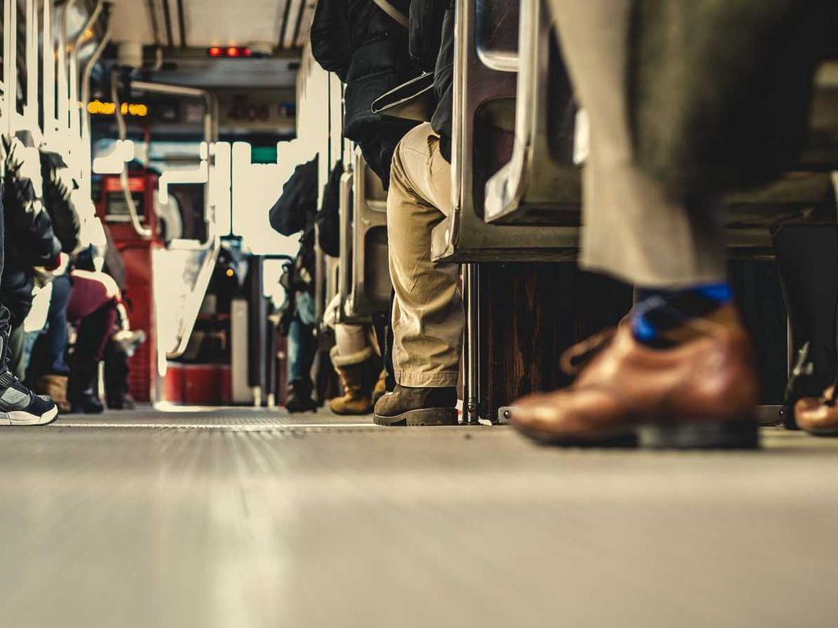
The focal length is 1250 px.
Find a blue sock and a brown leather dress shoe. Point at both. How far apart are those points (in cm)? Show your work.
Blue sock: at (675, 312), depth ≈ 134.0 cm
Brown leather dress shoe: at (654, 394), depth ≈ 132.5 cm
Offset across the image ≈ 9.3 cm
Depth offset = 134.0 - 132.5 = 1.5 cm
Distance = √(offset across the image² + depth offset²) = √(9.3² + 1.5²) = 9.4 cm
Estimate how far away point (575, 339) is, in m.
2.453
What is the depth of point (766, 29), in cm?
124.8
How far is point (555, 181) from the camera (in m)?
1.645
